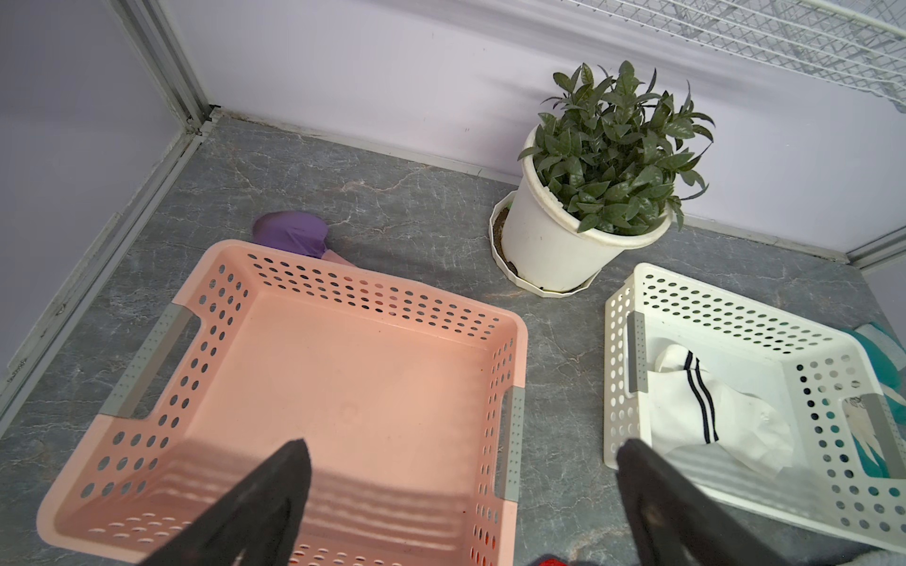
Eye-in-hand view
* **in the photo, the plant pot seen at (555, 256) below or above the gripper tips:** above
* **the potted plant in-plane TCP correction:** right: 13.1cm, up: 1.2cm
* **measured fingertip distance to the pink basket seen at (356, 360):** 26.8cm
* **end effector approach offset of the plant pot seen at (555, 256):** 26.4cm
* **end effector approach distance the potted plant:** 23.3cm
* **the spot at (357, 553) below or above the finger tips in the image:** below
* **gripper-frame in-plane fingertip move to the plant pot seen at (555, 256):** right: 10.9cm, down: 5.1cm
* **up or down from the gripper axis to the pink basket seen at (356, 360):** down
